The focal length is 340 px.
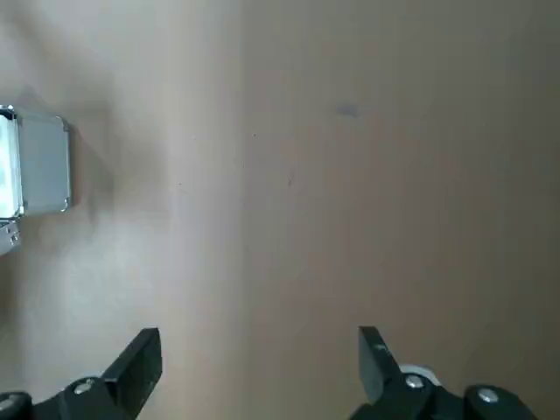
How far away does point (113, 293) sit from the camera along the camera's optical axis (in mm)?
624

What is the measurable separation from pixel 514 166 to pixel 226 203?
50.3cm

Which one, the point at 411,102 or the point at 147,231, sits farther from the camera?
the point at 147,231

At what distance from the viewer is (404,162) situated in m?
0.58

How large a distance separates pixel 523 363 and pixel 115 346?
762 mm

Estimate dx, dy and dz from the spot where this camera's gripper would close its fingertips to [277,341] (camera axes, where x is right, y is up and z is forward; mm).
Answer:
(2, -187, 471)

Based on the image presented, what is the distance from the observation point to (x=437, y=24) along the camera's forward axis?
1.806 ft

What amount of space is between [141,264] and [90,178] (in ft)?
0.58

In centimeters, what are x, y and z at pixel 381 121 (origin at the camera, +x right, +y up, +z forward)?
(16.9, 15.3, 57.3)

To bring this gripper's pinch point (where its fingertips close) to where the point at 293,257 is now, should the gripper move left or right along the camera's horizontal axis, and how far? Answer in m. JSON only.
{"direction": "right", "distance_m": 0.031}

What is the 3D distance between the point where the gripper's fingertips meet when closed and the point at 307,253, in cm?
45.4

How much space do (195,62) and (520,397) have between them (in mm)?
842

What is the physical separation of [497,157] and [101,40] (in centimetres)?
70.4

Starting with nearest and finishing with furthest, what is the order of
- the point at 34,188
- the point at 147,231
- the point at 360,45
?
the point at 34,188 → the point at 360,45 → the point at 147,231

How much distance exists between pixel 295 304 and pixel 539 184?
0.47m

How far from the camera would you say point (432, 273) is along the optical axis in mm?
605

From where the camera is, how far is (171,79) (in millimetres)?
572

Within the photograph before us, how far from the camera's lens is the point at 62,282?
624mm

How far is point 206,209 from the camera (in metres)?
0.60

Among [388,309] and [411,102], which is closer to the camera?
[411,102]

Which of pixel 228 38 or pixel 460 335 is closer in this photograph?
pixel 228 38

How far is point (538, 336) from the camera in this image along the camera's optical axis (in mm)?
614

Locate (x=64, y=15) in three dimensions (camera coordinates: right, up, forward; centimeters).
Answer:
(-36.4, 33.0, 56.6)

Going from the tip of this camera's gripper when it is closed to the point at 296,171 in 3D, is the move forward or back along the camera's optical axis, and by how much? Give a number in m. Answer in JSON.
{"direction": "forward", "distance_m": 0.432}

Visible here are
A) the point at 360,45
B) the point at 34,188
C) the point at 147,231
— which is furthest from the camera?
the point at 147,231

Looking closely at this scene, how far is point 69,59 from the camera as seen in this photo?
0.57 m

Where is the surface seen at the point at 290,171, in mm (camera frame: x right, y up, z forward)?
(15, 70, 588)
